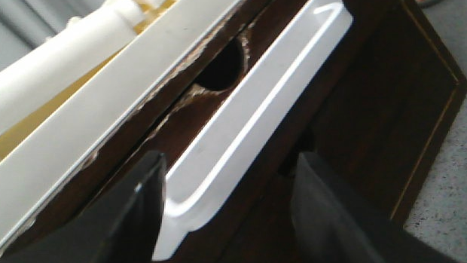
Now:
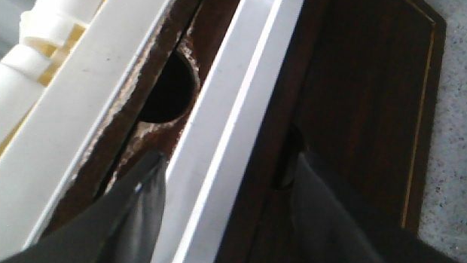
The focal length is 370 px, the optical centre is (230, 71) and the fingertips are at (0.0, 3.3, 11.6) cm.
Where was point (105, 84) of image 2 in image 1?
[179, 46]
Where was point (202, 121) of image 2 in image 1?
[241, 98]
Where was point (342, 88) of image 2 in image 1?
[359, 112]
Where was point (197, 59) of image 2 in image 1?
[250, 49]
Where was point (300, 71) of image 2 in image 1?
[328, 86]
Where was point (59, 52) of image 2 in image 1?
[150, 13]
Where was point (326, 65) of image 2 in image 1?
[352, 88]
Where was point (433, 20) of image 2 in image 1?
[458, 80]
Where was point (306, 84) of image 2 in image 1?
[330, 99]
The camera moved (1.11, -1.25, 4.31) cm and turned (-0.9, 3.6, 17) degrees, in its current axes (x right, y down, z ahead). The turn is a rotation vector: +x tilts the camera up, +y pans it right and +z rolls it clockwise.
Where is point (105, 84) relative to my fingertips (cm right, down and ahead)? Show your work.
Same point in image 1: (179, 46)
Lens distortion: small
Without the rotation = (179, 46) rotated by (0.9, -3.6, -17) degrees = (149, 60)
Parallax in x = 149 - 105 = 44 px
Pixels from centre = 149 - 230 = -81 px
Depth = (focal length * move right - pixels from centre * move ahead) / parallax = (370 * 1.11 - (-81) * 4.31) / 44 = (410.7 - (-349.11)) / 44 = 759.81 / 44 = 17.3 cm
Right of the camera = (x - centre x) * depth / focal length = (105 - 230) * 17.3 / 370 = -5.8 cm
Down from the camera = (y - centre y) * depth / focal length = (84 - 71) * 17.3 / 370 = 0.6 cm
From the fingertips = (right, down, depth) - fingertips = (-5.8, 0.6, 17.3) - (0.0, 3.3, 11.6) = (-5.8, -2.7, 5.7) cm
Between the fingers? no
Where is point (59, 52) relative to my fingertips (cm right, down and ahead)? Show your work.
Same point in image 1: (150, 13)
Lens distortion: small
Without the rotation = (150, 13) rotated by (0.9, -3.6, -17) degrees = (111, 36)
Parallax in x = 111 - 59 = 52 px
Pixels from centre = 111 - 230 = -119 px
Depth = (focal length * move right - pixels from centre * move ahead) / parallax = (370 * 1.11 - (-119) * 4.31) / 52 = (410.7 - (-512.89)) / 52 = 923.59 / 52 = 17.8 cm
Right of the camera = (x - centre x) * depth / focal length = (59 - 230) * 17.8 / 370 = -8.2 cm
Down from the camera = (y - centre y) * depth / focal length = (52 - 71) * 17.8 / 370 = -0.9 cm
From the fingertips = (right, down, depth) - fingertips = (-8.2, -0.9, 17.8) - (0.0, 3.3, 11.6) = (-8.2, -4.2, 6.2) cm
Between the fingers? no
